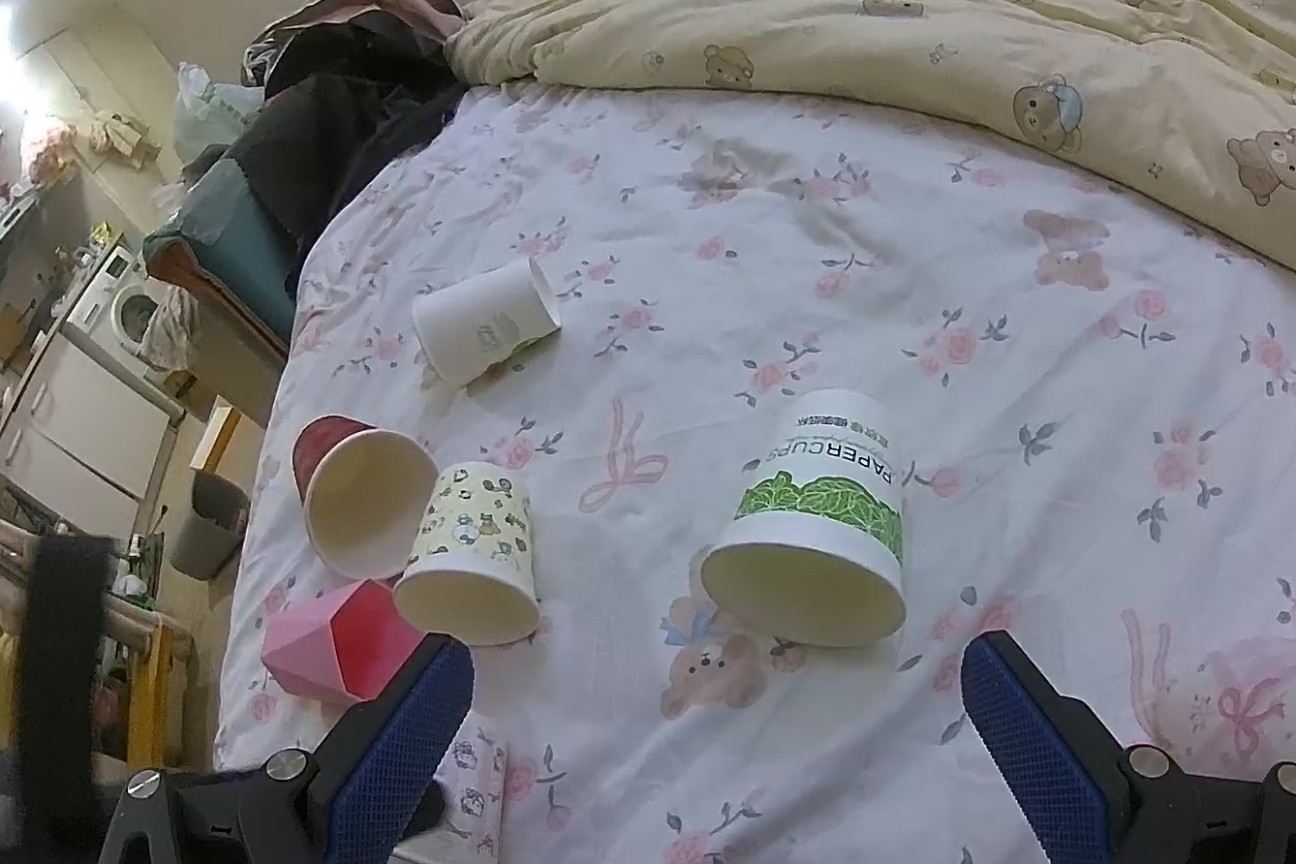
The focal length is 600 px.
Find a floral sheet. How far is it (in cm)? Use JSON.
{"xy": [1226, 508], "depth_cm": 17.3}
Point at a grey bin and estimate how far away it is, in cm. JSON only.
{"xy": [209, 534], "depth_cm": 110.9}
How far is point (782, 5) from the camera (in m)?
0.40
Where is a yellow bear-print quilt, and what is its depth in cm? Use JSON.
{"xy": [979, 14], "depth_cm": 32.2}
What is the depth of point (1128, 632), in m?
0.17
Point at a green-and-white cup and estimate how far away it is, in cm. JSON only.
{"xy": [807, 565], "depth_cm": 18.5}
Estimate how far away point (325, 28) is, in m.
0.72
